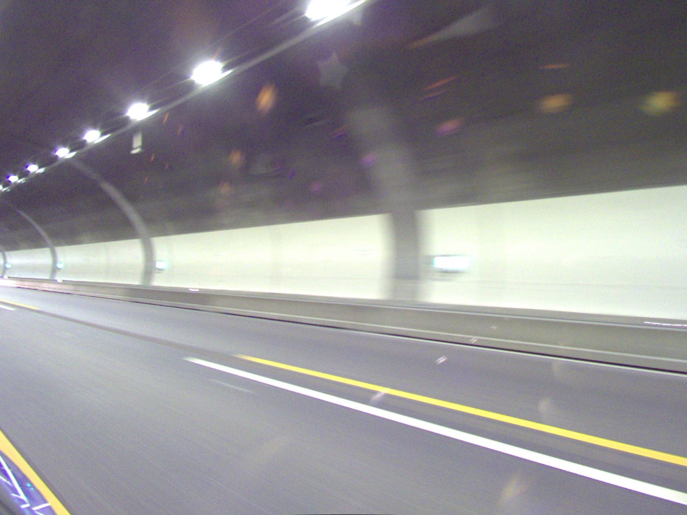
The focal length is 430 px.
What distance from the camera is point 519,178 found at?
38.0ft

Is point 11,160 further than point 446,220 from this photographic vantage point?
Yes

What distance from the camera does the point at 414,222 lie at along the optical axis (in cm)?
1420

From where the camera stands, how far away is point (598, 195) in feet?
34.6

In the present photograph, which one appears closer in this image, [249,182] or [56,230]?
[249,182]

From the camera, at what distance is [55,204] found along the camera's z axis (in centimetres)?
3204

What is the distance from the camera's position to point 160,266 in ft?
87.5

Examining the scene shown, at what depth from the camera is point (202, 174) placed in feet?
64.0

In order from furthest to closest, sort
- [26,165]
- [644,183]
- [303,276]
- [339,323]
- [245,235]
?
[26,165] → [245,235] → [303,276] → [644,183] → [339,323]

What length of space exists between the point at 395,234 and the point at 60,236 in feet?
113

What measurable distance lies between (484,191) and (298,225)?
322 inches

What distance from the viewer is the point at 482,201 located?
493 inches

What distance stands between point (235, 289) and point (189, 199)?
202 inches

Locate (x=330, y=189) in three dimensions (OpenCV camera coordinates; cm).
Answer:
(-48, -246, 1577)

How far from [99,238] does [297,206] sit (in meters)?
21.9

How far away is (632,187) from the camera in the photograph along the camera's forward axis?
10.1 metres

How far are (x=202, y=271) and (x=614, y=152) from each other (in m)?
19.6

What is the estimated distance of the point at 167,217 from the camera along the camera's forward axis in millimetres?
24298

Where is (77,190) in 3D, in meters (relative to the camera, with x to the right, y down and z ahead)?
(-17.21, -4.21, 27.86)

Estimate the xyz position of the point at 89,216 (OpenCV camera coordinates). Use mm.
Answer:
(-18081, -2821, 30614)

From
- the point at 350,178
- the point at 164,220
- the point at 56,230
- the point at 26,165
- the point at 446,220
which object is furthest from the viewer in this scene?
the point at 56,230

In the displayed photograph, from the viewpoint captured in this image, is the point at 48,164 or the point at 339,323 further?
the point at 48,164

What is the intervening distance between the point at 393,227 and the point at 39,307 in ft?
46.1
